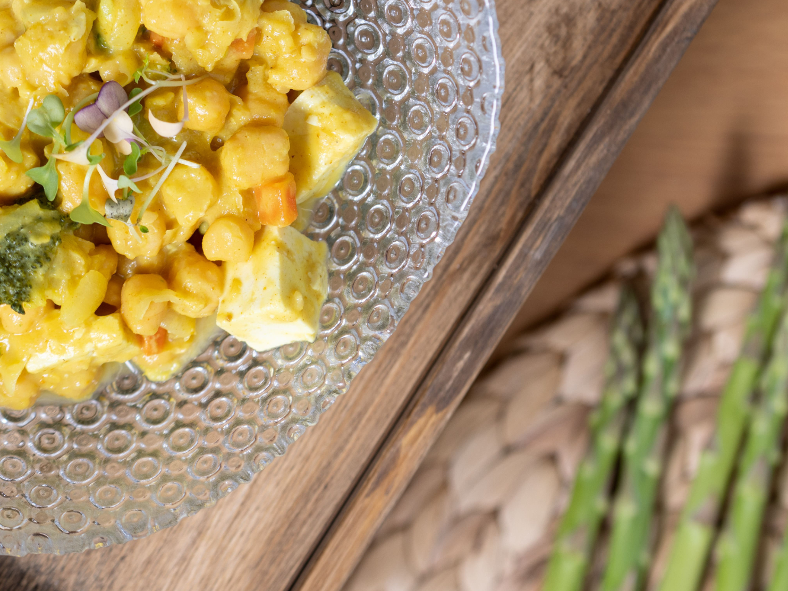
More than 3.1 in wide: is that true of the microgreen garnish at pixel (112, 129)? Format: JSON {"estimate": false}
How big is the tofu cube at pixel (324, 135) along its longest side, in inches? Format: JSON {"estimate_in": 1.0}
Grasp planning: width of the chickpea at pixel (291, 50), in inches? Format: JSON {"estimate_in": 0.5}
